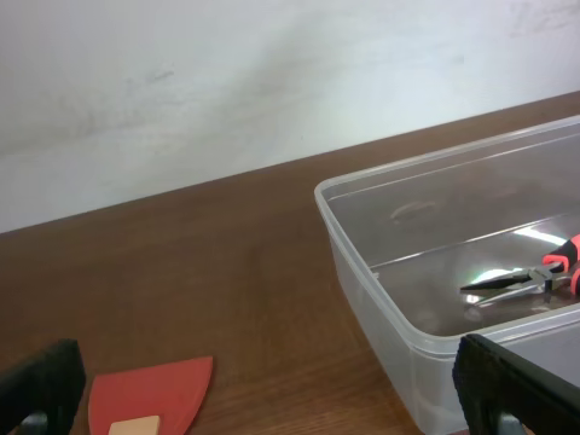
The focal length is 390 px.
How much distance separates the camera from the surface at (114, 236)? -> ~51.8 centimeters.
Out of the surface at (410, 384) and the surface at (120, 67), which is closer in? -> The surface at (410, 384).
Which has more distance from the camera: the surface at (320, 103) or the surface at (531, 395)? -> The surface at (320, 103).
What distance separates the surface at (187, 145) from the camera? -> ~58.6 centimeters.
depth from camera for the surface at (338, 276) -> ~35.3 centimeters.
